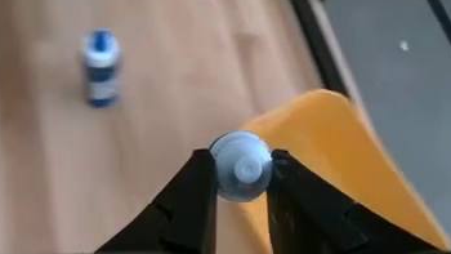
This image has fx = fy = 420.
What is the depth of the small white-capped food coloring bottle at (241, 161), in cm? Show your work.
Real size ≈ 1.9 cm
Edge pixels: (235, 130), (250, 201)
Size in the image = sqrt((250 - 235)^2 + (201 - 130)^2) = 73 px
Distance = focal length * real size / size in the image = 420 * 1.9 / 73 = 10.9 cm
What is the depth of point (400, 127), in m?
1.514
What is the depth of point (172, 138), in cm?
43.6
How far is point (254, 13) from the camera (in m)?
0.534
